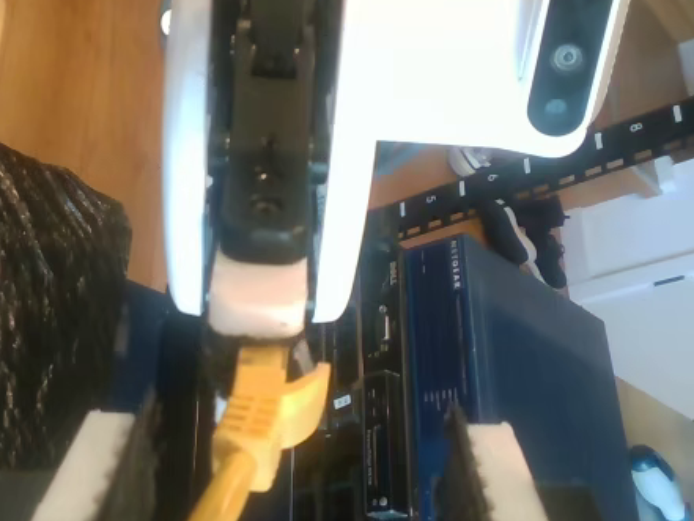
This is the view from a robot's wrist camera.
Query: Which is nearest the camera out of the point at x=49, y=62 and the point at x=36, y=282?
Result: The point at x=36, y=282.
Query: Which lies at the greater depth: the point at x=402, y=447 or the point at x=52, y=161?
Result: The point at x=52, y=161, by depth.
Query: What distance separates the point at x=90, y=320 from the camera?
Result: 61.1 centimetres.
